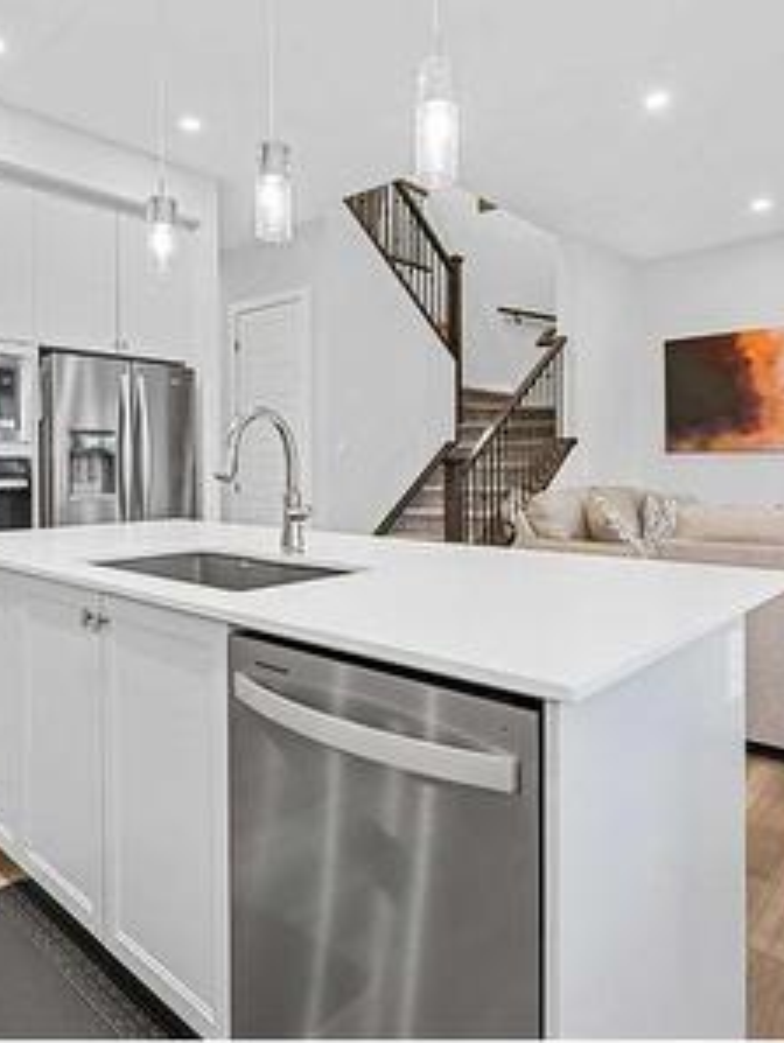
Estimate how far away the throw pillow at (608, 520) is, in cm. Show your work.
Opposite edges: (584, 516), (639, 516)
Actual size ≈ 22.5 cm
Apparent size = 639 - 584 = 55 px
Focal length ≈ 790 px
Depth = focal length * actual size / apparent size = 790 * 22.5 / 55 = 323.2 cm
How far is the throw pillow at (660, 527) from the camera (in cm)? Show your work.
Opposite edges: (661, 493), (658, 554)
Actual size ≈ 24.8 cm
Apparent size = sqrt((661 - 658)^2 + (554 - 493)^2) = 61 px
Depth = focal length * actual size / apparent size = 790 * 24.8 / 61 = 321.2 cm
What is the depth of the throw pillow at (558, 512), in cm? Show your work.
Opposite edges: (524, 514), (584, 514)
Actual size ≈ 25.9 cm
Apparent size = 584 - 524 = 60 px
Depth = focal length * actual size / apparent size = 790 * 25.9 / 60 = 341.0 cm
